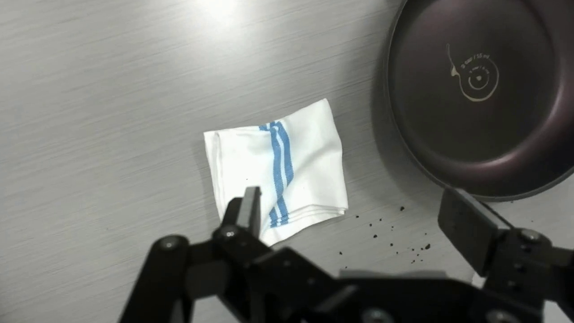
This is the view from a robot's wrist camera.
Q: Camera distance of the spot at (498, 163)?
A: 42.9cm
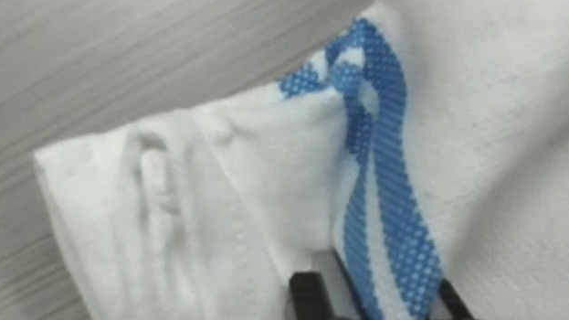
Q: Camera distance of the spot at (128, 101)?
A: 18.7cm
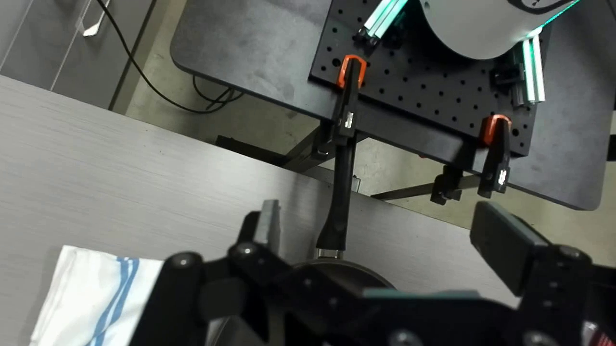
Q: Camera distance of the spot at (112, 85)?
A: 113.8cm
